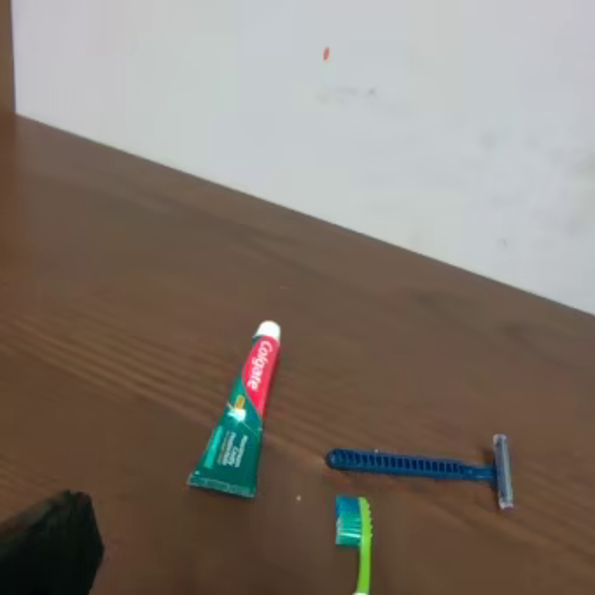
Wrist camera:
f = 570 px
Which sideways direction, as seen in the image, moves the gripper toward the toothpaste tube?
[a] left
[b] right
=> [a]
Going by the photo, to move the toothpaste tube to where the blue ribbed handle is, would you go right or left?
[a] right
[b] left
=> [a]
